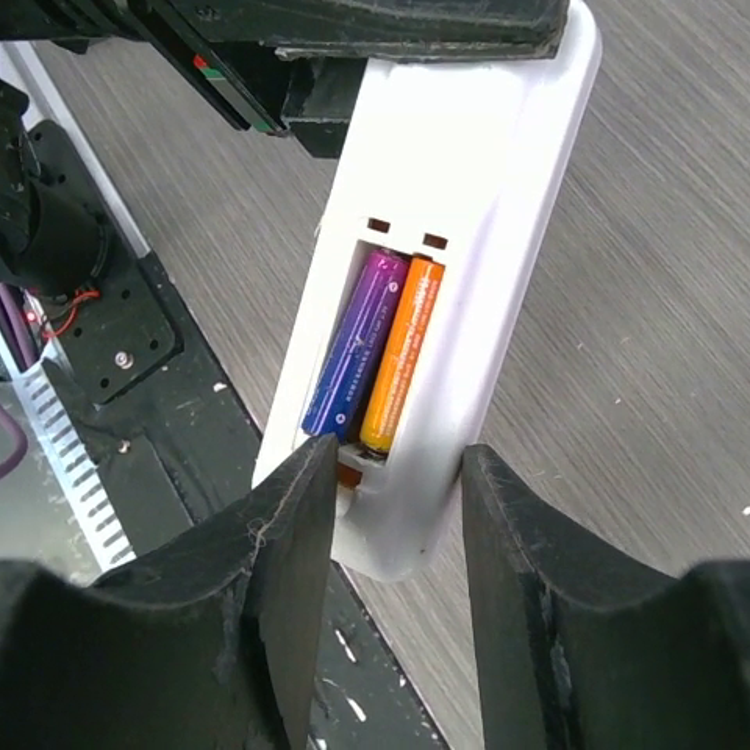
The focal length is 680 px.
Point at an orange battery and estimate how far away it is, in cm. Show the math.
Pixel: (427, 272)
Endpoints: (372, 450), (429, 262)
Span in the image = √((429 - 372)² + (450 - 262)²) = 196 px
Physical span ≈ 4.3 cm
Distance from the camera = focal length · physical span / span in the image = 680 · 4.3 / 196 = 14.9 cm
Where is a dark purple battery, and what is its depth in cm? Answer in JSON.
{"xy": [366, 321], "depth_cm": 14.8}
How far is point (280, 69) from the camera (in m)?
0.172
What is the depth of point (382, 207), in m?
0.145
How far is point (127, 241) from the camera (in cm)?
43.3
